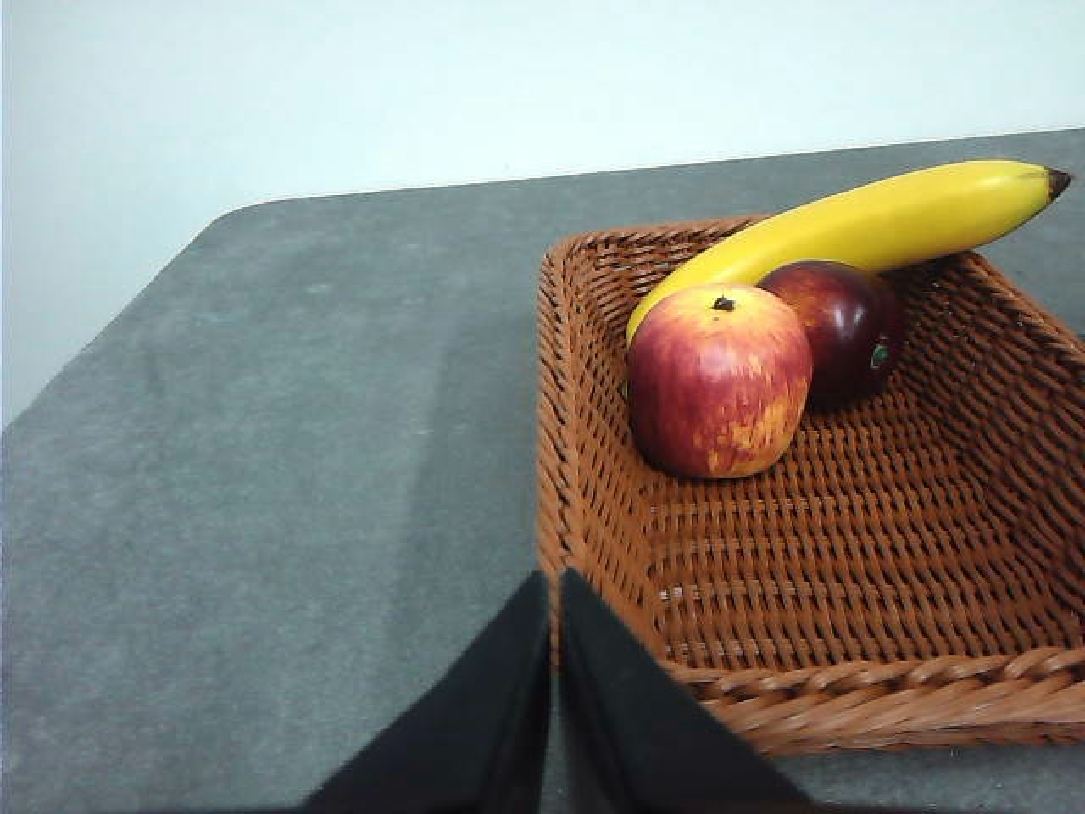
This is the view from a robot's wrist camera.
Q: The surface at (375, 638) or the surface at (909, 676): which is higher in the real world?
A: surface at (909, 676)
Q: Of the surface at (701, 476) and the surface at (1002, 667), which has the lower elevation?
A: surface at (701, 476)
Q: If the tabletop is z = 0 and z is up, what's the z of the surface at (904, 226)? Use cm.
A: 7.8
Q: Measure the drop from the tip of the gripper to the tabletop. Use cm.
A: 11.6
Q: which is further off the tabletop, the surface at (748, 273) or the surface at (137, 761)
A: surface at (748, 273)
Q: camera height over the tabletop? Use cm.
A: 20.8
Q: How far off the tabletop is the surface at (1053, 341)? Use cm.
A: 6.0
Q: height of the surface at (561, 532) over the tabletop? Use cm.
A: 6.0
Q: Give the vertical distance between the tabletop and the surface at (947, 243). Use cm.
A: 6.9
